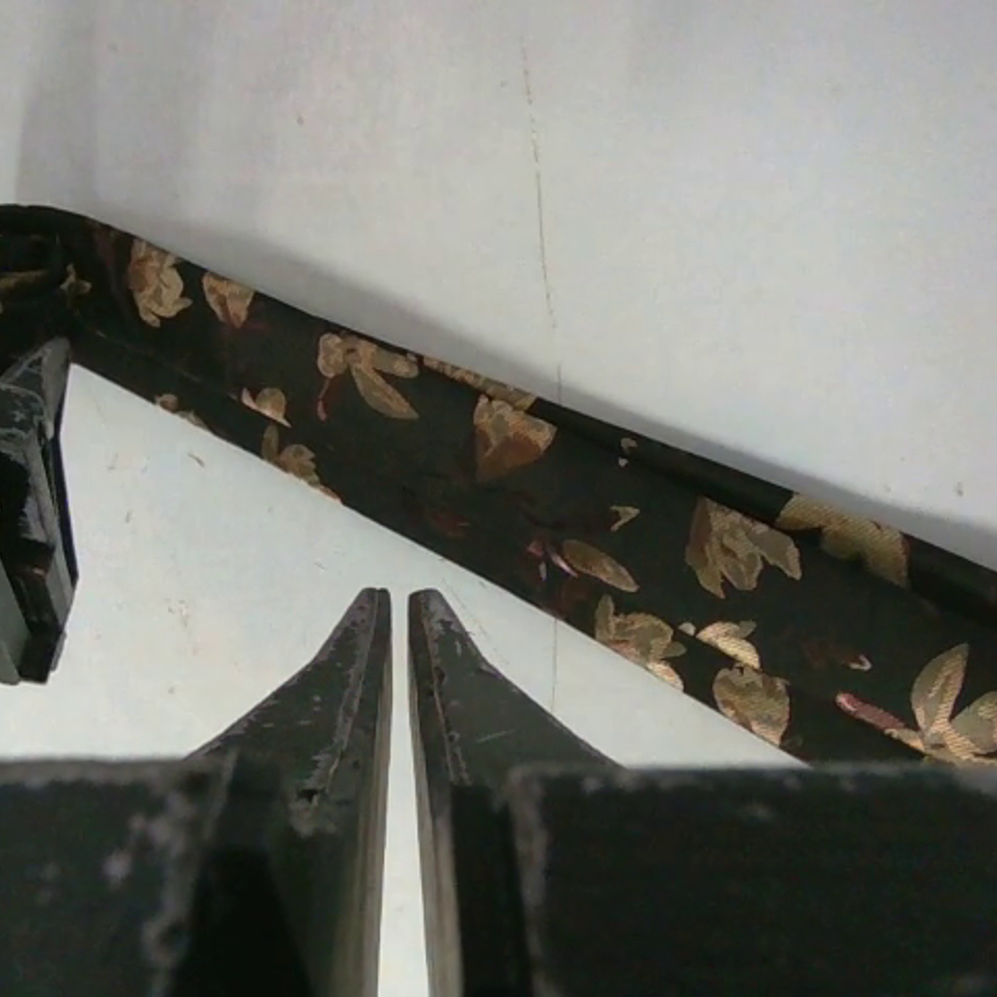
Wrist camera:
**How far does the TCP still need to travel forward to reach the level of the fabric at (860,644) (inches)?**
0.7 in

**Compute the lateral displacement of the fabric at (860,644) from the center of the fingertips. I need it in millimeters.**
102 mm right

